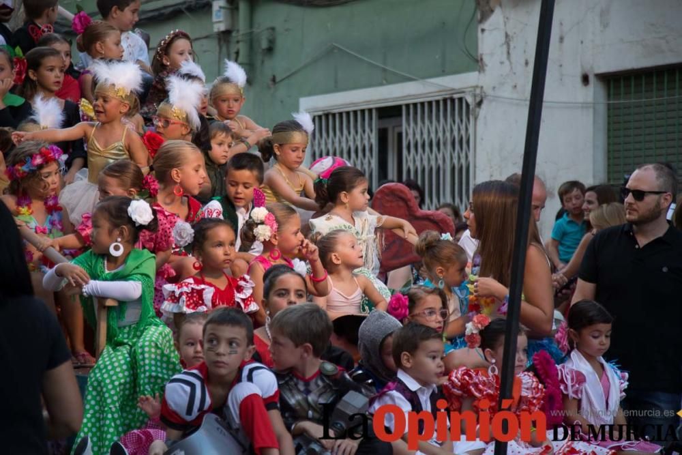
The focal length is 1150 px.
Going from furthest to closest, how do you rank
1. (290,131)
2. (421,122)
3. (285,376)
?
(421,122) > (290,131) > (285,376)

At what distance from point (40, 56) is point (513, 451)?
4.99 m

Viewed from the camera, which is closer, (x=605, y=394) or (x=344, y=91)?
(x=605, y=394)

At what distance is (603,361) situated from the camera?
6.57m

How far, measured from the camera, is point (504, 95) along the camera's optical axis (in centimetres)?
1368

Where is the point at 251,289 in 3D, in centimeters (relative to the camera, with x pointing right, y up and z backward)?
(-52, -36, -671)

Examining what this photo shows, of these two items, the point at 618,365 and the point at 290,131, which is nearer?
the point at 618,365

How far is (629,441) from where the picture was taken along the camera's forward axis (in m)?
6.31

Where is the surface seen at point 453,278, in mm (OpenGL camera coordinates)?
(711, -322, -7250)

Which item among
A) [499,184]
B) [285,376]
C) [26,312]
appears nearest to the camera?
[26,312]

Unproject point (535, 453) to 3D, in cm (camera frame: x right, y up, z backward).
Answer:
(100, -117, -593)

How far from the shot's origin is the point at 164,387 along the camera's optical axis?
6027mm

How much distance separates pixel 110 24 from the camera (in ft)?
32.2

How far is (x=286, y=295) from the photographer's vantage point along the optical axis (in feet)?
20.4

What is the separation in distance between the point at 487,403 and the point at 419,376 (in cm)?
39

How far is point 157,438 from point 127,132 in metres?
3.20

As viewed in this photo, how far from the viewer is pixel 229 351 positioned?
509 cm

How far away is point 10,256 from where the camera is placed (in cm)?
342

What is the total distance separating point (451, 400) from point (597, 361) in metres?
1.02

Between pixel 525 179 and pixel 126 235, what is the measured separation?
2898 mm

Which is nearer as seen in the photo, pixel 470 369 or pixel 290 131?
pixel 470 369

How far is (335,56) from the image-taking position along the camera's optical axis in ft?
51.0

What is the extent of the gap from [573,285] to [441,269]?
194 centimetres
